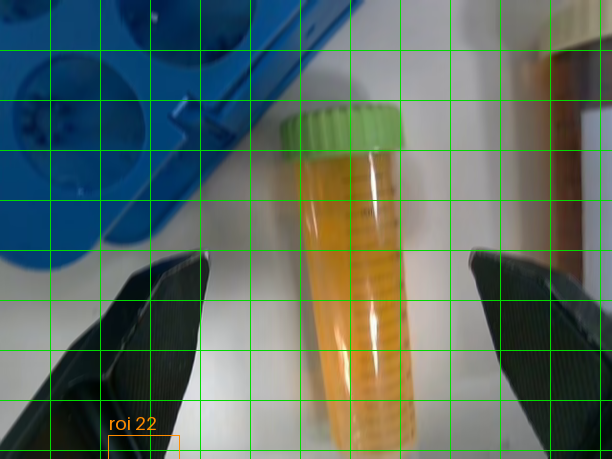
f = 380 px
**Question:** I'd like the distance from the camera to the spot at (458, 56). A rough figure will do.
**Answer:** 11 centimeters.

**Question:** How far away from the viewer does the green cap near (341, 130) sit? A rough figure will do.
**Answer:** 10 centimeters.

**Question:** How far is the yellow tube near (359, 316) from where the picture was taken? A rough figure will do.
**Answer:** 11 centimeters.

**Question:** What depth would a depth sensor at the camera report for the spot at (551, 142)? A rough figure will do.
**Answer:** 12 centimeters.

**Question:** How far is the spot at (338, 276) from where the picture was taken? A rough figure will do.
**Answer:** 11 centimeters.

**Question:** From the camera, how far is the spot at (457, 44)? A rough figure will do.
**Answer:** 11 centimeters.

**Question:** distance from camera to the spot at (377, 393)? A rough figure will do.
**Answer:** 11 centimeters.

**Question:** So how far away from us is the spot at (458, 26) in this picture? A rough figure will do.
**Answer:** 11 centimeters.

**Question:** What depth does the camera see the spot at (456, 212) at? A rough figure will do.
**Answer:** 12 centimeters.

